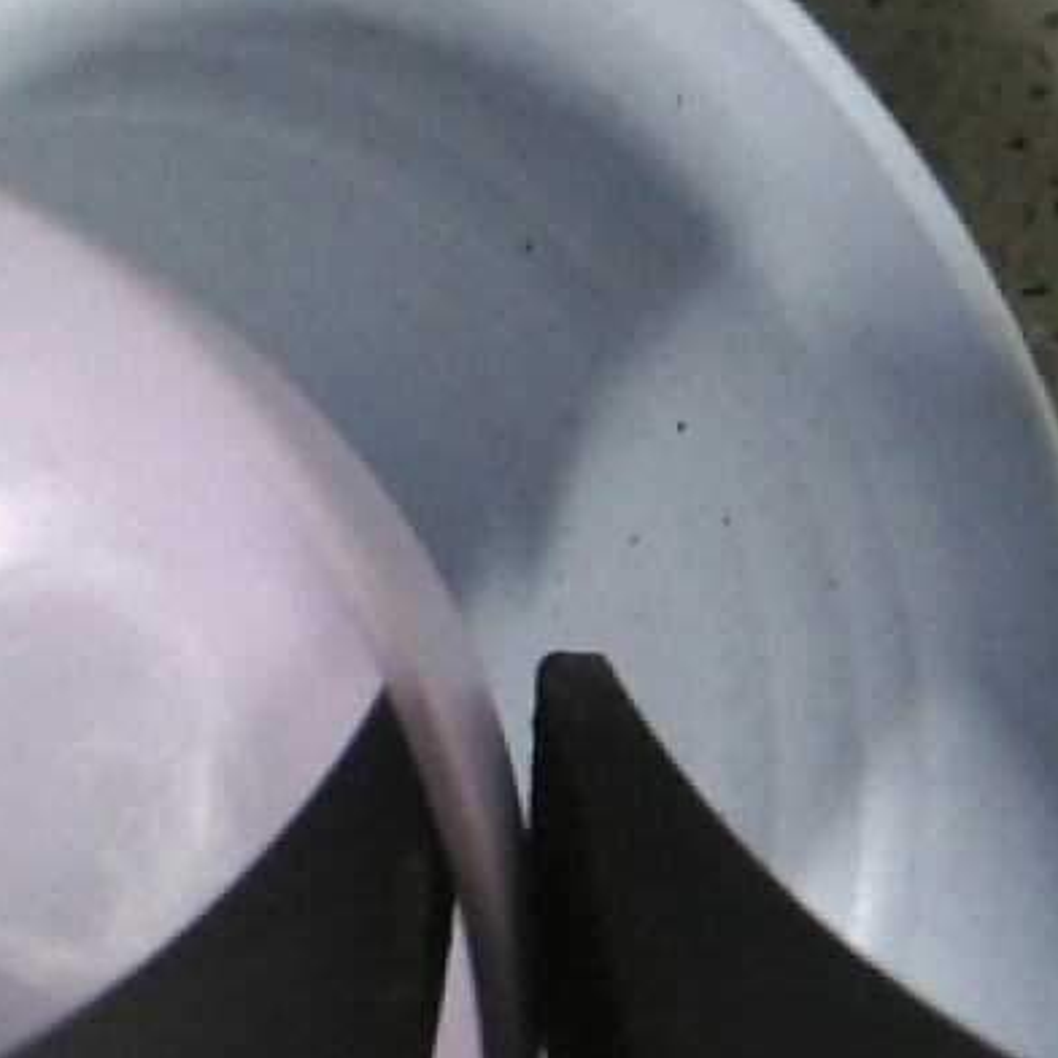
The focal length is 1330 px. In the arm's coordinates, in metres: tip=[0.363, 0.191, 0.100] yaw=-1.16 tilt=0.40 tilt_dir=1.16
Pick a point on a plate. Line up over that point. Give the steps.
Plate: pixel (425, 90)
Where the gripper would land: (566, 683)
Gap right in the picture ≈ -0.017 m
Gap up in the picture ≈ 0.063 m
Picture right, in the arm's axes = (cos(yaw), sin(yaw)) = (cos(-1.16), sin(-1.16)) = (0.399, -0.917)
Picture up, in the arm's axes = (-sin(yaw), cos(yaw)) = (0.917, 0.399)
Move = gap right × picture right + gap up × picture up = -0.017 × (0.399, -0.917) + 0.063 × (0.917, 0.399) = (0.051, 0.041) m
New position = tip + move = (0.363, 0.191) + (0.051, 0.041) = (0.414, 0.232) m
Length of the move = √(0.051² + 0.041²) = 0.065 m
Lined up already (within 0.02 m)? 0.065 ≥ 0.02, so no
